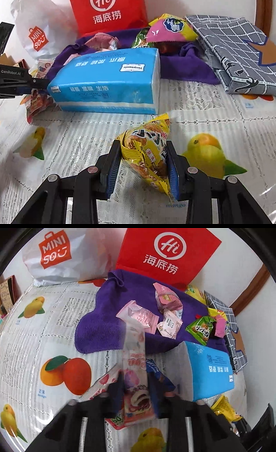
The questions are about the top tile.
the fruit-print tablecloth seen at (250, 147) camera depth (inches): 4.6
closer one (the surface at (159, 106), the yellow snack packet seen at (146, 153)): yellow snack packet seen at (146, 153)
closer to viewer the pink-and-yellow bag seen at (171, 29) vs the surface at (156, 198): surface at (156, 198)
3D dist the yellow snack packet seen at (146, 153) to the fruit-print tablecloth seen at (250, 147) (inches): 5.1
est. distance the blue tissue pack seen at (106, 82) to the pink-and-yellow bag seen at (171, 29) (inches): 6.5
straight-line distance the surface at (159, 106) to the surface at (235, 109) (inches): 4.4
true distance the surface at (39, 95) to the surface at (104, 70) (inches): 5.6
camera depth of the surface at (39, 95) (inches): 7.6
